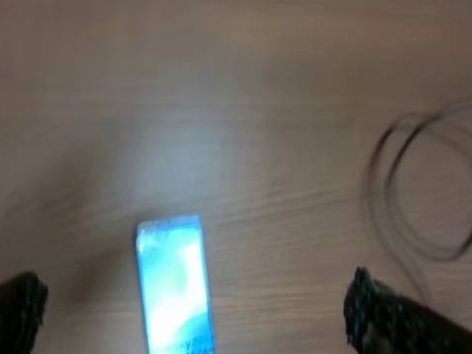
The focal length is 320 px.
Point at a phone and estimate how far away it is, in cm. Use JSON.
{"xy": [169, 240], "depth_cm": 35.7}
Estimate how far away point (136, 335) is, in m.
0.354
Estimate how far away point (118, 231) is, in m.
0.355
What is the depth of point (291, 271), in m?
0.400
